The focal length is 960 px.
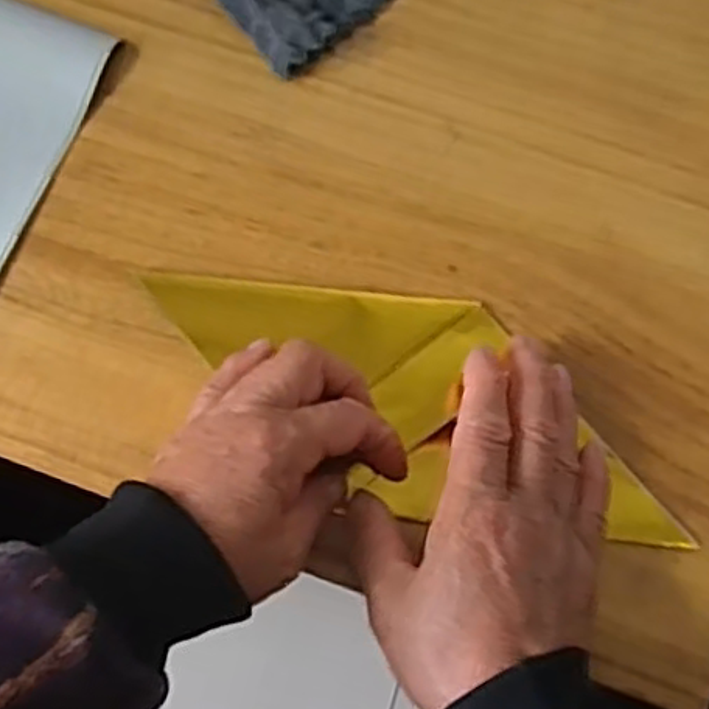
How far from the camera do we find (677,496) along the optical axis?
397 mm

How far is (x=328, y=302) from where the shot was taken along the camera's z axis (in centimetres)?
42.6

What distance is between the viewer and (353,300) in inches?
16.76

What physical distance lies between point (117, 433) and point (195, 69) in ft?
0.59

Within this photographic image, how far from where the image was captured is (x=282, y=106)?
45.7cm

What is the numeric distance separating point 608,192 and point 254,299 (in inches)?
6.70

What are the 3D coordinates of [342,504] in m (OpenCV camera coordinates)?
(-0.005, 0.064, 0.400)

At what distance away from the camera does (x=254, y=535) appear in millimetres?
341

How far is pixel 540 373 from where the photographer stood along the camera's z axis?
39.2 cm

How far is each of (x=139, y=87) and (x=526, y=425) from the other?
0.796 ft

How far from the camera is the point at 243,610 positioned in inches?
13.64

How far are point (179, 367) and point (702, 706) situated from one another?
0.26 m

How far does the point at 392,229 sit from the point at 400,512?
0.425 feet

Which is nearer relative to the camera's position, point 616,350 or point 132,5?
point 616,350

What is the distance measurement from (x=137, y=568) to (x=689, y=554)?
22.3cm

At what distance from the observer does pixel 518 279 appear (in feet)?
1.41

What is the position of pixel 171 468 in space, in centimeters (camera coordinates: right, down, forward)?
(-6.7, 4.3, 35.4)

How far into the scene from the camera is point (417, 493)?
399 millimetres

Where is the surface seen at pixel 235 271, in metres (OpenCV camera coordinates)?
(-0.053, -0.036, 0.431)

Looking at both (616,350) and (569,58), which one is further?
(569,58)
